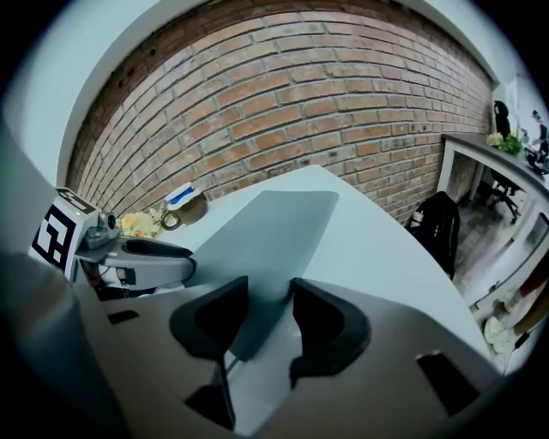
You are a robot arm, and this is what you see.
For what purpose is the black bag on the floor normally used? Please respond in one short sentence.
It is normally used for carrying personal belongings.
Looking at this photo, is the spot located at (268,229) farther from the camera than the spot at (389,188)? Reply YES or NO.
NO
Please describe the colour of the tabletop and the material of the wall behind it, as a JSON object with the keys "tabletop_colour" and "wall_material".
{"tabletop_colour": "white", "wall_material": "brick"}
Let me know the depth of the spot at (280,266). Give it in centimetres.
I'd estimate 12.0 centimetres.
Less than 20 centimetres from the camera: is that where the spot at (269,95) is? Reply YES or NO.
NO
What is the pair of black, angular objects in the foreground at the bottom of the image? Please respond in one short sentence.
They are the fingers of a gripper.
